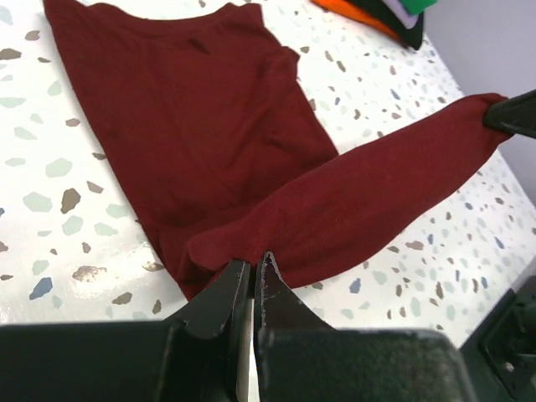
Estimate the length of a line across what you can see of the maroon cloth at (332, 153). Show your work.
Real span ≈ 30.1 cm
Edges: (104, 148), (488, 157)
Span in the image = √((488 - 104)² + (157 - 148)²) = 384 px
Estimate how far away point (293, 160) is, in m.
0.346
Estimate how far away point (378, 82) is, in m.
0.494
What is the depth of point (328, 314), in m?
0.309
